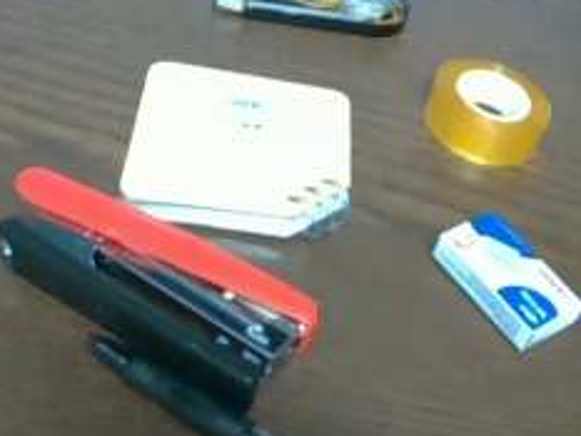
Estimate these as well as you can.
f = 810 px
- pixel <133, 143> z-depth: 12.1 in
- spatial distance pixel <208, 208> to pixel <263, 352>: 2.6 in
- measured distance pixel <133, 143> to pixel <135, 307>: 3.1 in
